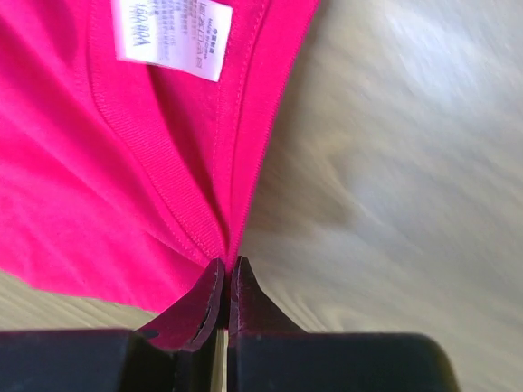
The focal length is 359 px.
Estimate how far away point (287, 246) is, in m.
0.17
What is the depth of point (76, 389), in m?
0.03
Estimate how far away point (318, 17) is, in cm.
12.2
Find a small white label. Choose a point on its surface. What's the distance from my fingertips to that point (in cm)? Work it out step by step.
Where the fingertips would meet: at (231, 265), depth ~ 14.9 cm
Small white label: at (172, 27), depth ~ 12.8 cm
Ahead = object depth - fingertip depth = 12.8 - 14.9 = -2.1 cm
Right of the fingertips ~ -2.0 cm
Down from the fingertips ~ -8.9 cm
Distance = sqrt(ahead**2 + right**2 + down**2) = sqrt((-2.1)**2 + (-2.0)**2 + (-8.9)**2) = 9.4 cm
